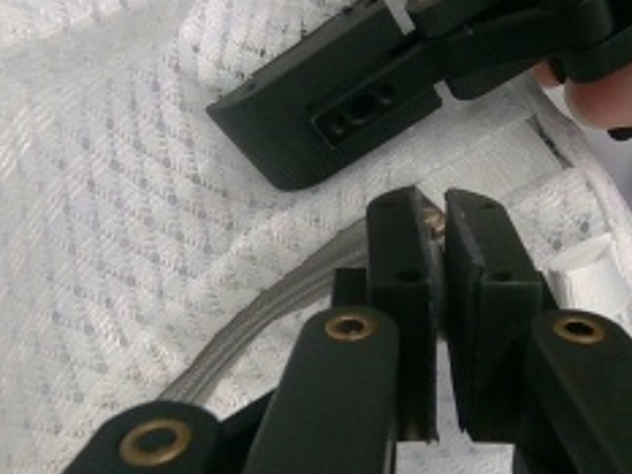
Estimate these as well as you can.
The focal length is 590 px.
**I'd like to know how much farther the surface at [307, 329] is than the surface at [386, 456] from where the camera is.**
2.2 cm

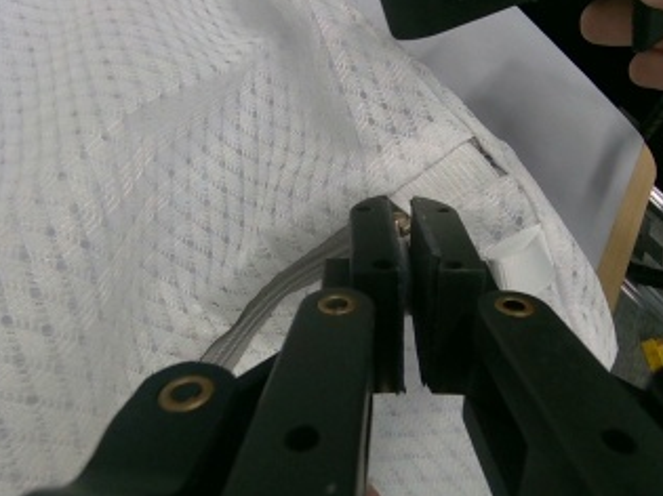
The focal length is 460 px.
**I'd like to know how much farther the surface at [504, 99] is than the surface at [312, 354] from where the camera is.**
18.4 cm

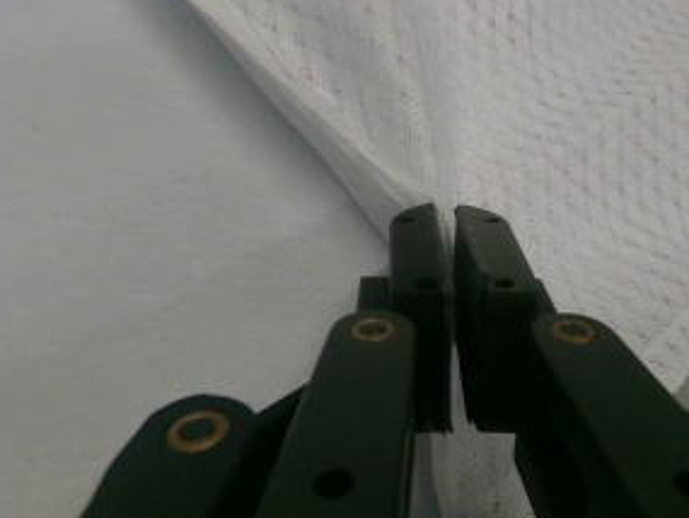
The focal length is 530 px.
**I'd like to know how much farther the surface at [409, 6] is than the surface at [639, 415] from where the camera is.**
7.4 cm

